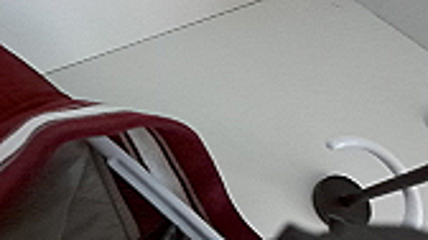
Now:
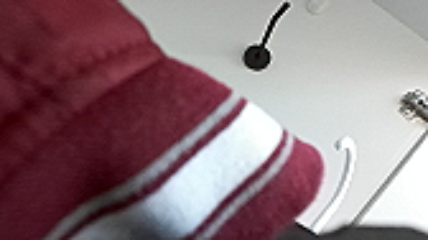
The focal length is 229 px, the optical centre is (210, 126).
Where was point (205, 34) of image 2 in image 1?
[248, 142]
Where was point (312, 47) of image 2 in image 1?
out of view
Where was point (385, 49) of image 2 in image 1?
out of view
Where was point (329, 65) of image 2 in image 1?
out of view
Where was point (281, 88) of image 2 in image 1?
out of view
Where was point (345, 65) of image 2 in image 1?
out of view
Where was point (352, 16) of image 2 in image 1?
out of view
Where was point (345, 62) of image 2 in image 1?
out of view
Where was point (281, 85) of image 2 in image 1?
out of view
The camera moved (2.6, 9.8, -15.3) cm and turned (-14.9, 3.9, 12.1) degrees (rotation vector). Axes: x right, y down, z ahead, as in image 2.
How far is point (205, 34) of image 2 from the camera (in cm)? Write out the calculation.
In image 1: (248, 142)
Lens distortion: small
Corrected for the turn = (248, 142) rotated by (14.9, -3.9, -12.1) degrees = (229, 76)
Disparity in y = 76 − 34 = 42 px
Pixels from centre = 76 − 126 = -50 px
Depth = (focal length × move down − pixels from centre × move ahead) ÷ disparity = (229 × 9.8 − (-50) × (-15.3)) ÷ 42 = (2244.2 − 765) ÷ 42 = 1479.2 ÷ 42 = 35.2 cm
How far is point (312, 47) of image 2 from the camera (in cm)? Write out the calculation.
In image 1: out of view, so can't triangulate
Depth by eye ≈ 36.2 cm
